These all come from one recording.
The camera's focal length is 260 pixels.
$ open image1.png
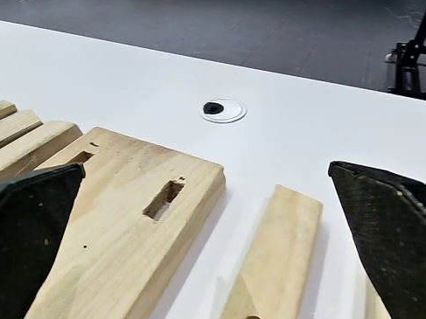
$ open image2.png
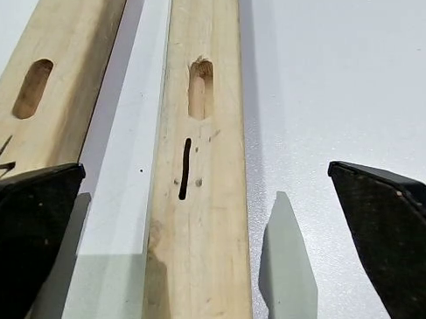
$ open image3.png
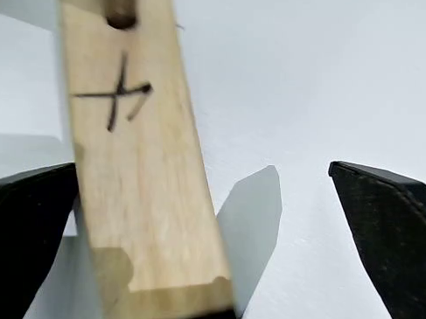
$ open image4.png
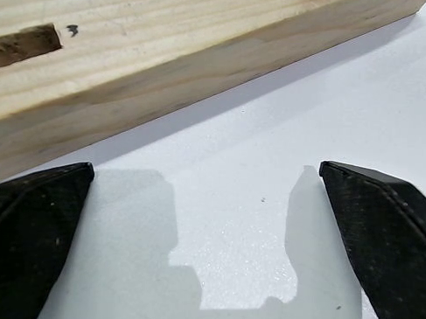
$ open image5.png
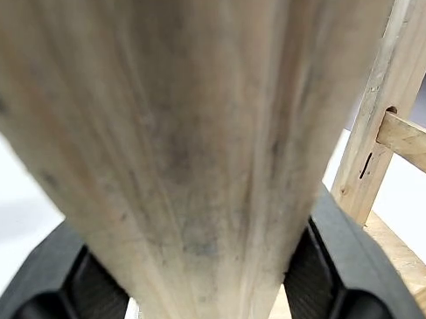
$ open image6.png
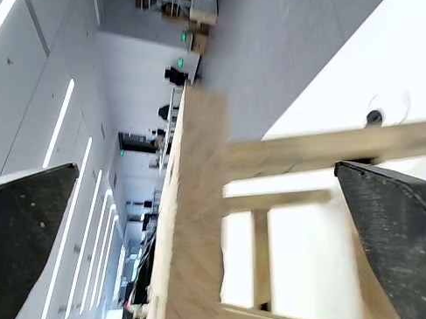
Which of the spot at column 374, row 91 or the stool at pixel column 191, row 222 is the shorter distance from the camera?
the stool at pixel column 191, row 222

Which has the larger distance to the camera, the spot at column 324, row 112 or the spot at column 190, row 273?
the spot at column 324, row 112

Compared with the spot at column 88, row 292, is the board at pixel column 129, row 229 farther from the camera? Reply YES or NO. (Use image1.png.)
YES

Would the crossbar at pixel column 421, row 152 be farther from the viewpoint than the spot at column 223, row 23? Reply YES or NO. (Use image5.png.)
YES

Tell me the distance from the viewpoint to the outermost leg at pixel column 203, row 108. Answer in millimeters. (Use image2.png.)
~110mm

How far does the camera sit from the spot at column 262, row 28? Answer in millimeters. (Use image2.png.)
~158mm

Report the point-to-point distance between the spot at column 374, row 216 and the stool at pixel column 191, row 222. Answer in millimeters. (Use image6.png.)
~53mm

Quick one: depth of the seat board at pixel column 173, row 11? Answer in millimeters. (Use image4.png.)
~100mm

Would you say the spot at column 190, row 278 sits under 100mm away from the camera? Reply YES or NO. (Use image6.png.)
YES

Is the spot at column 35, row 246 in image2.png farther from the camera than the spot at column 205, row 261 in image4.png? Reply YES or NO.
NO

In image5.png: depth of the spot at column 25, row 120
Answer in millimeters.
~39mm

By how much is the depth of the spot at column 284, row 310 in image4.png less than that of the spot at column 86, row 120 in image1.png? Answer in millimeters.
223mm

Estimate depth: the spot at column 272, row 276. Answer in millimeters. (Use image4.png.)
~93mm

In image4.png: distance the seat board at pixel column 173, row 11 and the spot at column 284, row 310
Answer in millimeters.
~113mm

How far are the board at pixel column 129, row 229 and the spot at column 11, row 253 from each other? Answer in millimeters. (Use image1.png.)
~106mm

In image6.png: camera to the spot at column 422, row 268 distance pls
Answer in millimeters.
~63mm

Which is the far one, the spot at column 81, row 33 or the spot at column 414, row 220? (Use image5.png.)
the spot at column 414, row 220

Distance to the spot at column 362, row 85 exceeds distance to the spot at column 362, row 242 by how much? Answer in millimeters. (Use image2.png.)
~63mm

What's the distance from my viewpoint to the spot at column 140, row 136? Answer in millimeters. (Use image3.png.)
~75mm

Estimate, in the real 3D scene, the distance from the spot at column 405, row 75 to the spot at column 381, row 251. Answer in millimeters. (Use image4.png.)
~119mm

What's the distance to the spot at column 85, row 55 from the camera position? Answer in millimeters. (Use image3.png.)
~78mm

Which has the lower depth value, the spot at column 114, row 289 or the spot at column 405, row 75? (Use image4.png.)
the spot at column 114, row 289

